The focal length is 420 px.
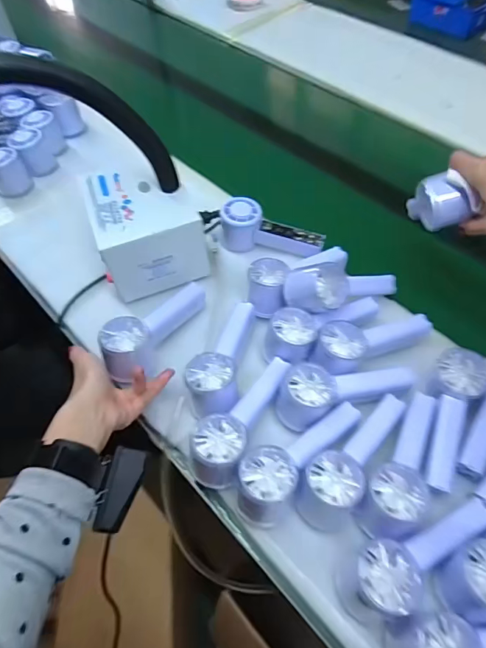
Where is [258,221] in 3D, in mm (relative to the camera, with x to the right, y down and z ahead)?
(22, -145, 593)

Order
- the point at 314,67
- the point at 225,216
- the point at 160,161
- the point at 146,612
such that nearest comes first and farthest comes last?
the point at 160,161 → the point at 225,216 → the point at 146,612 → the point at 314,67

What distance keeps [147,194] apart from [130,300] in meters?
0.140

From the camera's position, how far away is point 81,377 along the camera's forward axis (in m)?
0.428

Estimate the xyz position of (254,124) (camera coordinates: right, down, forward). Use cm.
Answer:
(2.4, -39.6, 83.8)

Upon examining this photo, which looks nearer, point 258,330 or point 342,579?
point 342,579

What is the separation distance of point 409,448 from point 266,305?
0.233 meters

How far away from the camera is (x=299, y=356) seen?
488 mm

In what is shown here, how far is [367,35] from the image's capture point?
3.137 ft

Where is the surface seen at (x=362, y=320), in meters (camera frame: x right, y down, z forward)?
(0.147, -0.004, 0.508)

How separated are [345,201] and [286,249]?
0.642 feet

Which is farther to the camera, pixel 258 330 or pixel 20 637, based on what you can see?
pixel 258 330

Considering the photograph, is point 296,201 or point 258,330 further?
point 296,201

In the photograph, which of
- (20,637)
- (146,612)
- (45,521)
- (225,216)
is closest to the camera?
(20,637)

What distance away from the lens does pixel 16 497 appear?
33.3 cm

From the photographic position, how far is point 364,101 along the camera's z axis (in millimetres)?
910

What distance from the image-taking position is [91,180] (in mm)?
572

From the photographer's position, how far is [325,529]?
1.306 ft

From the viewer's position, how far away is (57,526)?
32.7 cm

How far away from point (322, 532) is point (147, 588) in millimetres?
459

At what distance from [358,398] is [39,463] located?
1.019 feet

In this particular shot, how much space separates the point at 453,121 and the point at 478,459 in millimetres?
759

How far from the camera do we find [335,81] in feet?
3.127
